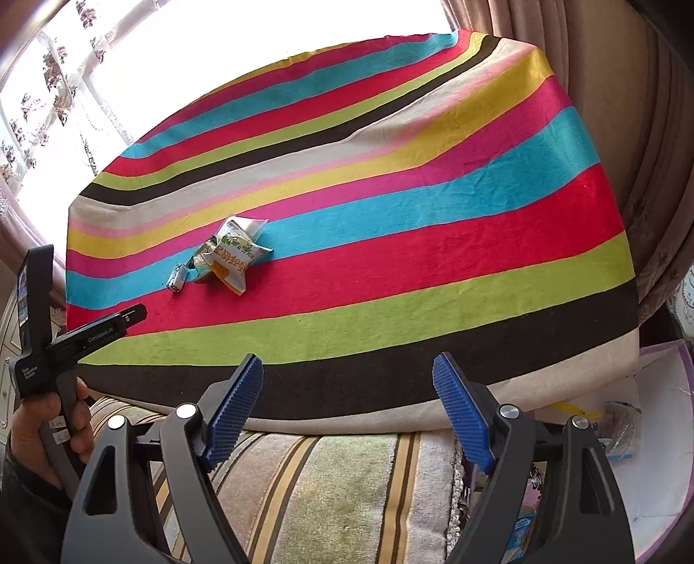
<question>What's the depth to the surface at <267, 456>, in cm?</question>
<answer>14.7 cm</answer>
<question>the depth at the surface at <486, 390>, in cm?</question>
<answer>8.3 cm</answer>
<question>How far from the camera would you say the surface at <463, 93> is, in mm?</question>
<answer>245 mm</answer>
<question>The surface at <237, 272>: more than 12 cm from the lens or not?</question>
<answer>yes</answer>
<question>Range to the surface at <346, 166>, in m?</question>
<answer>0.344 m</answer>
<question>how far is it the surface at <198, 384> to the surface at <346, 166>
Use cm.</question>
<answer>32.2 cm</answer>
